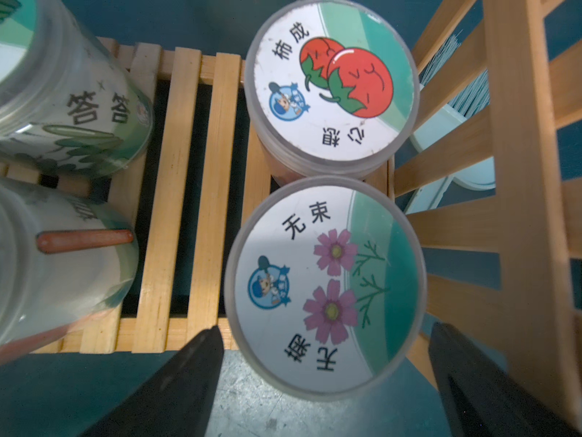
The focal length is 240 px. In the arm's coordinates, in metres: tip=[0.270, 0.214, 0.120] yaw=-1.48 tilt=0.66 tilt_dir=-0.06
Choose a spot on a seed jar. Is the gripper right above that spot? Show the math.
Seed jar: pixel (325, 288)
Spot straight below the gripper: (324, 345)
Offset right in the picture ≈ 0.000 m
Offset up in the picture ≈ 0.021 m
Picture right, in the arm's axes = (cos(yaw), sin(yaw)) = (cos(-1.48), sin(-1.48)) = (0.091, -0.996)
Picture up, in the arm's axes = (-sin(yaw), cos(yaw)) = (0.996, 0.091)
Move = offset right * picture right + offset up * picture up = 0.000 * (0.091, -0.996) + 0.021 * (0.996, 0.091) = (0.021, 0.002) m
Goal = tip + move = (0.270, 0.214) + (0.021, 0.002) = (0.291, 0.216) m
Length of the move = sqrt(0.021^2 + 0.002^2) = 0.021 m
Lined up (within 0.02 m)? 0.021 >= 0.02, so no
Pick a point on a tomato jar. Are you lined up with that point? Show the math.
Tomato jar: pixel (330, 81)
Spot straight below the gripper: (324, 345)
Offset right in the picture ≈ 0.002 m
Offset up in the picture ≈ 0.107 m
Picture right, in the arm's axes = (cos(yaw), sin(yaw)) = (cos(-1.48), sin(-1.48)) = (0.091, -0.996)
Picture up, in the arm's axes = (-sin(yaw), cos(yaw)) = (0.996, 0.091)
Move = offset right * picture right + offset up * picture up = 0.002 * (0.091, -0.996) + 0.107 * (0.996, 0.091) = (0.107, 0.008) m
Goal = tip + move = (0.270, 0.214) + (0.107, 0.008) = (0.377, 0.222) m
Length of the move = sqrt(0.107^2 + 0.008^2) = 0.107 m
Lined up (within 0.02 m)? 0.107 >= 0.02, so no
